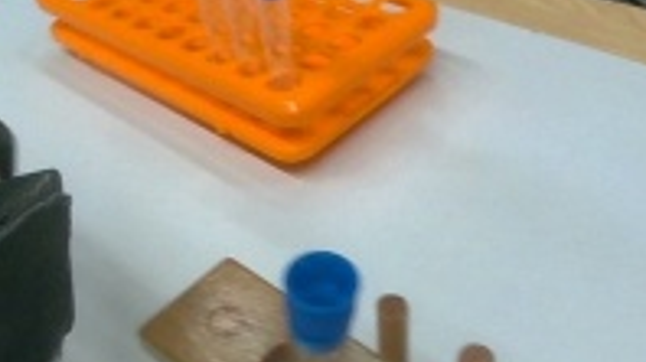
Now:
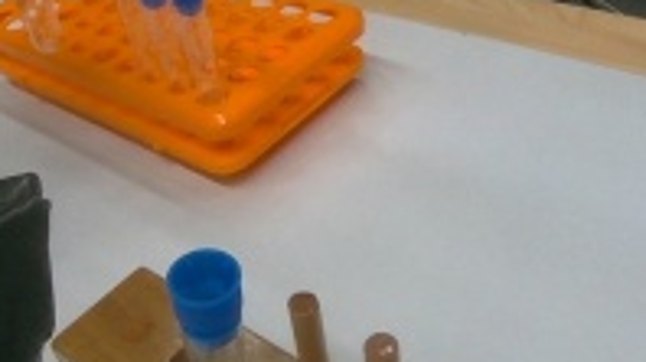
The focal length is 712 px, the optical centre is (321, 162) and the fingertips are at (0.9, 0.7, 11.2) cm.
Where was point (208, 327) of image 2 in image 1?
[318, 332]
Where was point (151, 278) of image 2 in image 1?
[236, 269]
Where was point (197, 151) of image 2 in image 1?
[263, 137]
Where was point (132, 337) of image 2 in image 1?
[219, 329]
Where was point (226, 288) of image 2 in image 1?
[341, 294]
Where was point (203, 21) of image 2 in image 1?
[283, 5]
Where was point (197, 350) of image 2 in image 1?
[299, 352]
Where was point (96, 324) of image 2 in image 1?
[183, 314]
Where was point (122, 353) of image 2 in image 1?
[210, 346]
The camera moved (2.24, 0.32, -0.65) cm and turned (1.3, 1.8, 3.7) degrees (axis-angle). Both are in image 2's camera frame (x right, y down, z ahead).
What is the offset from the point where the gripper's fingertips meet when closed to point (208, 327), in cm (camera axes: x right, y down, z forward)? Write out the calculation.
In image 1: (318, 332)
Lens distortion: small
Without the rotation = (318, 332) rotated by (-1.3, -1.8, -3.7) degrees = (307, 350)
Disparity in x = 307 - 208 = 99 px
Pixels from centre = 307 - 321 = -14 px
Depth = (focal length * move right - pixels from centre * move ahead) / disparity = (712 * 2.24 - (-14) * (-0.65)) / 99 = (1594.88 - 9.1) / 99 = 1585.78 / 99 = 16.0 cm
Right of the camera = (x - centre x) * depth / focal length = (208 - 321) * 16.0 / 712 = -2.5 cm
Down from the camera = (y - centre y) * depth / focal length = (327 - 162) * 16.0 / 712 = 3.7 cm
Offset = (right, down, depth) - fingertips = (-2.5, 3.7, 16.0) - (0.9, 0.7, 11.2) = (-3.4, 3.0, 4.8) cm
Would the fingertips close on that exact spot? no
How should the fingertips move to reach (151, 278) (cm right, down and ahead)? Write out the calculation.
In image 1: (236, 269)
Lens distortion: small
Without the rotation = (236, 269) rotated by (-1.3, -1.8, -3.7) degrees = (221, 292)
Disparity in x = 221 - 151 = 70 px
Pixels from centre = 221 - 321 = -100 px
Depth = (focal length * move right - pixels from centre * move ahead) / disparity = (712 * 2.24 - (-100) * (-0.65)) / 70 = (1594.88 - 65) / 70 = 1529.88 / 70 = 21.9 cm
Right of the camera = (x - centre x) * depth / focal length = (151 - 321) * 21.9 / 712 = -5.2 cm
Down from the camera = (y - centre y) * depth / focal length = (278 - 162) * 21.9 / 712 = 3.6 cm
Offset = (right, down, depth) - fingertips = (-5.2, 3.6, 21.9) - (0.9, 0.7, 11.2) = (-6.1, 2.9, 10.7) cm
Would the fingertips close on that exact spot? no
